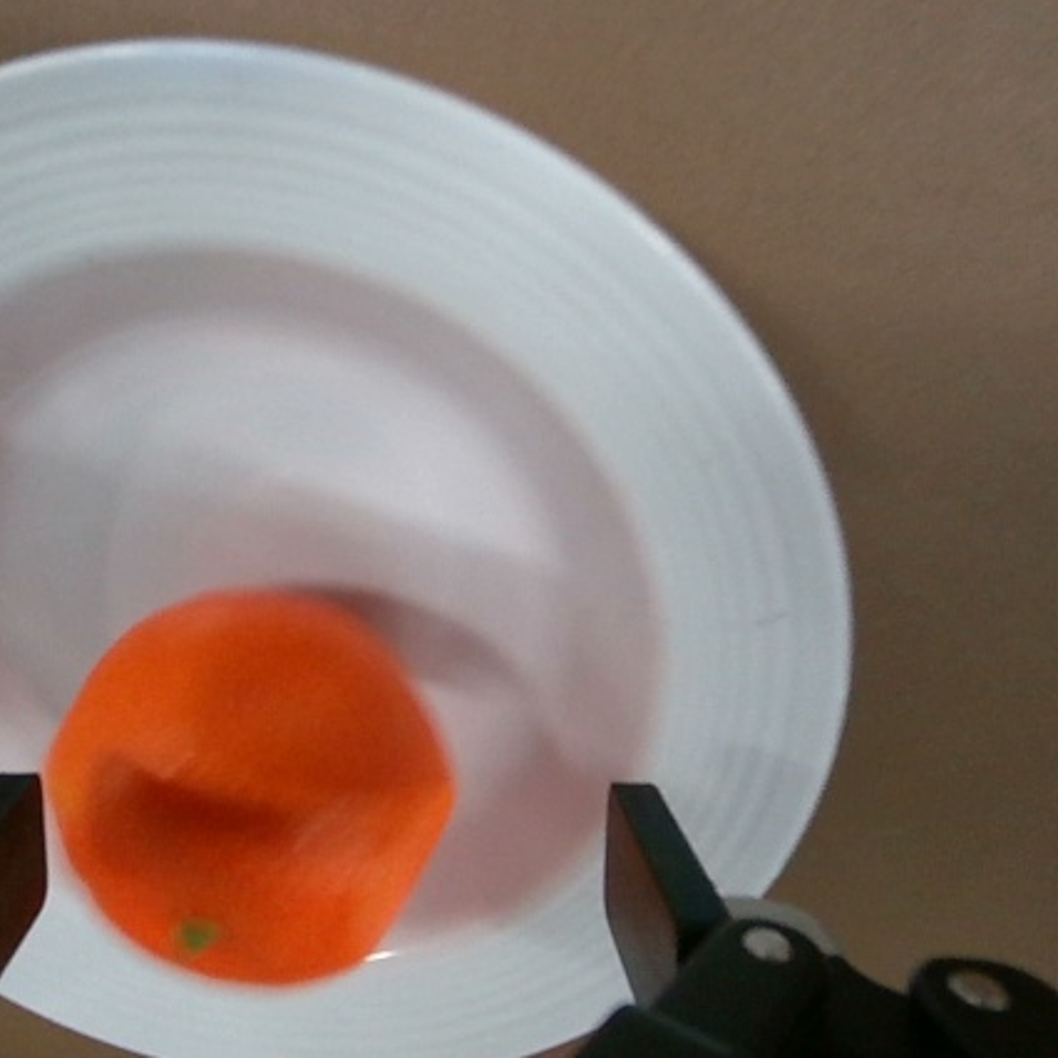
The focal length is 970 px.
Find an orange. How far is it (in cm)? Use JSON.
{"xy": [252, 783], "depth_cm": 15.0}
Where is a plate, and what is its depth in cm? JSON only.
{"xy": [679, 465], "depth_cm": 15.5}
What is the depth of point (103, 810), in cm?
15.3
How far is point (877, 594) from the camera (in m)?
0.188
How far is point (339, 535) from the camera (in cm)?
19.2
